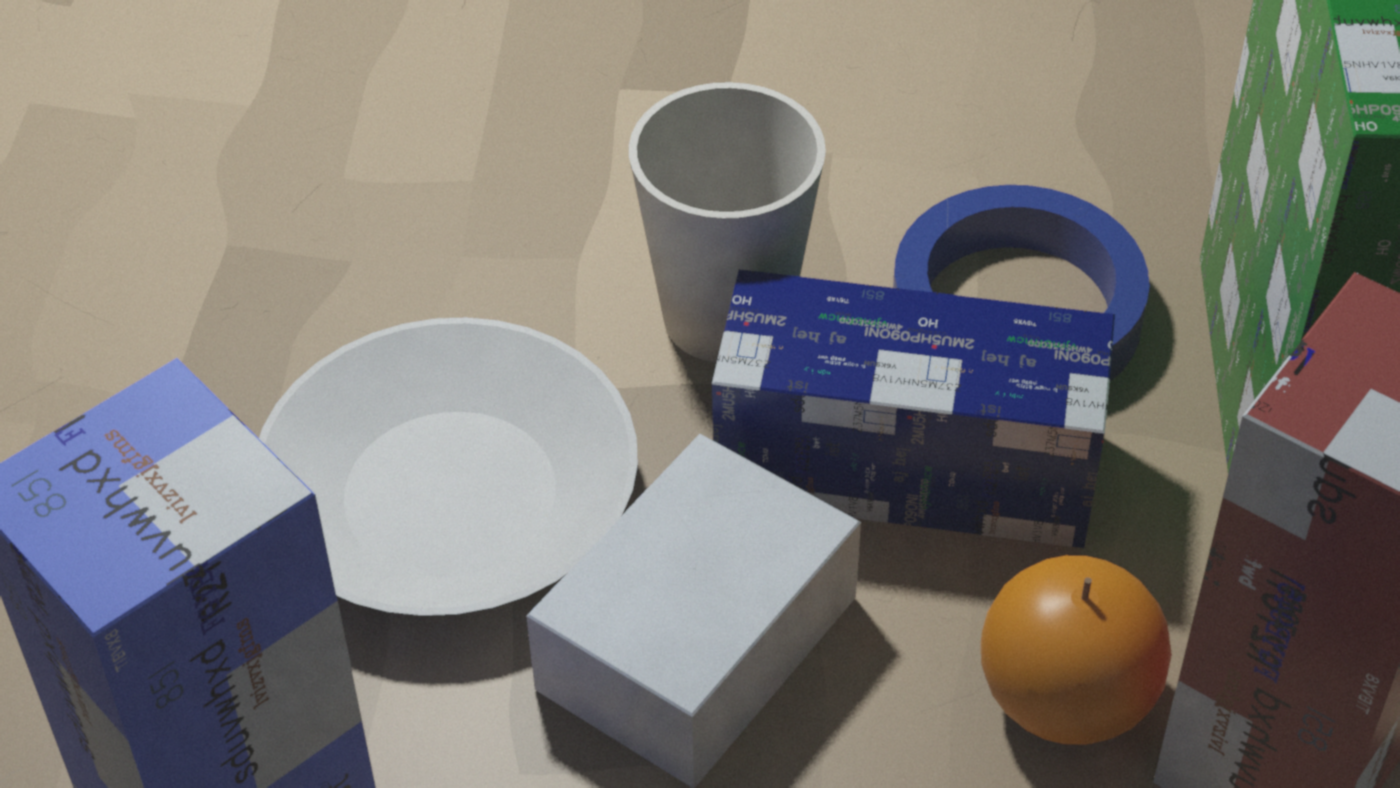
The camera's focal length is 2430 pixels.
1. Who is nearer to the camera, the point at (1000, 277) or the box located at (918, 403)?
That's the box located at (918, 403).
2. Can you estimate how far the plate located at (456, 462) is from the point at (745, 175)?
Around 6.5 in, point to point.
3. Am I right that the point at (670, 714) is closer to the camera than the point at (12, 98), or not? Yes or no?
yes
